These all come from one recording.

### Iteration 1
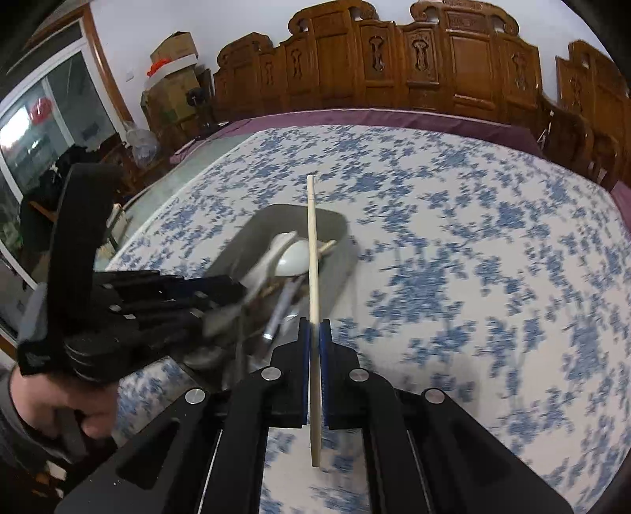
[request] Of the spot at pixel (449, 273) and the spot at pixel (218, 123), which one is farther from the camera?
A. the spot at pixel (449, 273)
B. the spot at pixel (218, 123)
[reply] B
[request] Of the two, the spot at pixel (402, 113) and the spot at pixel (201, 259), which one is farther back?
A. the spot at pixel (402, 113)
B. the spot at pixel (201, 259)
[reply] A
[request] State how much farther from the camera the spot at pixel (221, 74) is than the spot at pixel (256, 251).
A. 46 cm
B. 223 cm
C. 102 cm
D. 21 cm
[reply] C
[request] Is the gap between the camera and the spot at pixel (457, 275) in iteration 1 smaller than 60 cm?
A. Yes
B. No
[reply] A

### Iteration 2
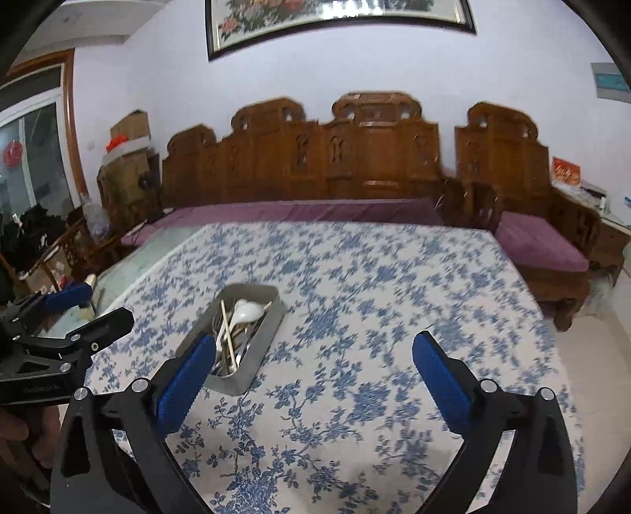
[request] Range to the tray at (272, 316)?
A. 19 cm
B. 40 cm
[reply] B
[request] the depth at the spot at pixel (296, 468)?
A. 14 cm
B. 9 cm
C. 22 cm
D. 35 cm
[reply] C

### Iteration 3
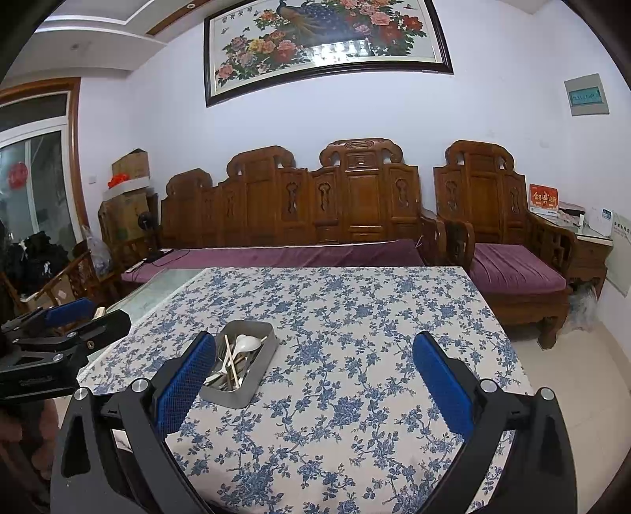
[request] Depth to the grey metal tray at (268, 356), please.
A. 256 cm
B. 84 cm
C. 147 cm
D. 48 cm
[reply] D
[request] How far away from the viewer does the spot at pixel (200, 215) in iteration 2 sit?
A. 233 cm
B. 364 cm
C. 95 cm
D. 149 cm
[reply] D
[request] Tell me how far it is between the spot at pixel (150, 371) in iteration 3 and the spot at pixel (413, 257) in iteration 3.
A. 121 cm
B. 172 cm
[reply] A
